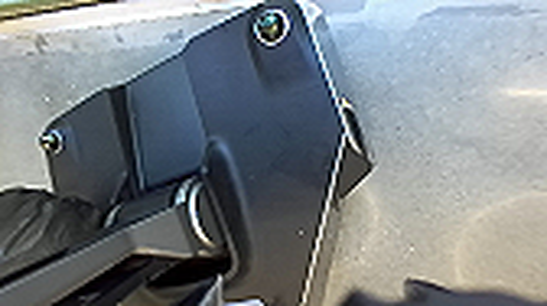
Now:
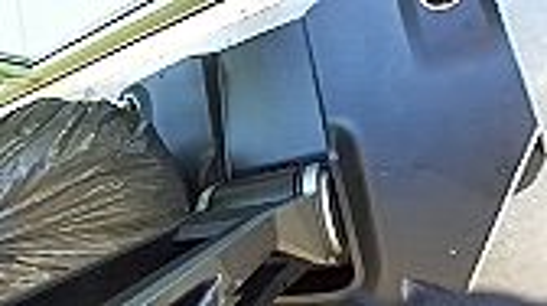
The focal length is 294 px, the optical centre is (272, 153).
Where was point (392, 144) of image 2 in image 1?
[252, 155]
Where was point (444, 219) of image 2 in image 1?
[292, 209]
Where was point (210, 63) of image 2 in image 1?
[118, 95]
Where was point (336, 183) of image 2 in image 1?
[209, 191]
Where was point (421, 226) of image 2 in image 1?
[277, 216]
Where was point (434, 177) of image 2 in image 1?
[283, 177]
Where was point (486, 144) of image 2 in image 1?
[314, 148]
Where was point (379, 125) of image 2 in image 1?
[242, 140]
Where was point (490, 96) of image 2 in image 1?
[313, 111]
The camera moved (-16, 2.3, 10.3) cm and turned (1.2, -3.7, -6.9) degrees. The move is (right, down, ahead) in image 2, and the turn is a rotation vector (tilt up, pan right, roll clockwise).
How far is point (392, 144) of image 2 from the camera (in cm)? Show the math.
Same point in image 1: (252, 155)
Lens distortion: small
Corrected for the turn = (252, 155) rotated by (-1.2, 3.7, 6.9) degrees = (271, 160)
Disparity in x = 271 − 392 = -121 px
Pixels from centre = 271 − 272 = -1 px
Depth = (focal length × move right − pixels from centre × move ahead) ÷ disparity = (294 × (-16) − (-1) × 10.3) ÷ (-121) = (-4704 − (-10.3)) ÷ (-121) = -4693.7 ÷ (-121) = 38.8 cm
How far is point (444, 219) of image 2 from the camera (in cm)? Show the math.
Same point in image 1: (292, 209)
Lens distortion: small
Corrected for the turn = (292, 209) rotated by (-1.2, 3.7, 6.9) degrees = (304, 219)
Disparity in x = 304 − 444 = -140 px
Pixels from centre = 304 − 272 = 32 px
Depth = (focal length × move right − pixels from centre × move ahead) ÷ disparity = (294 × (-16) − 32 × 10.3) ÷ (-140) = (-4704 − 329.6) ÷ (-140) = -5033.6 ÷ (-140) = 36.0 cm
